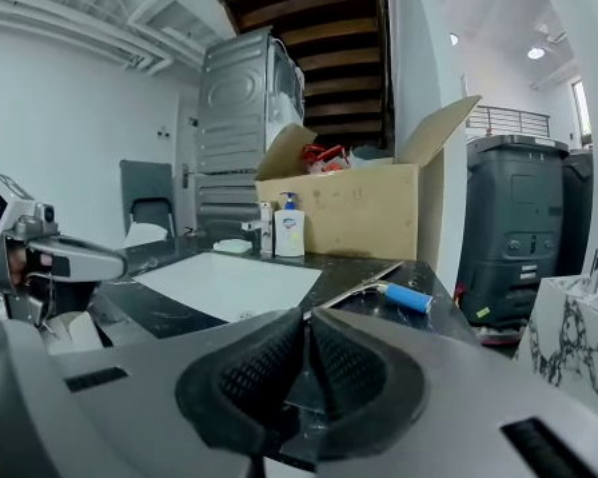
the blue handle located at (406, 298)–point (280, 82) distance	124.3 cm
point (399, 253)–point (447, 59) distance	84.4 cm
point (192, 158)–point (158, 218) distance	114.3 cm
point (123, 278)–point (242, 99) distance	100.1 cm
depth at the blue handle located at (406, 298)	33.1 cm
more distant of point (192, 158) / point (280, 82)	Point (192, 158)
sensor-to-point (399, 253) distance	58.6 cm
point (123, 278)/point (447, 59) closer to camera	Point (123, 278)
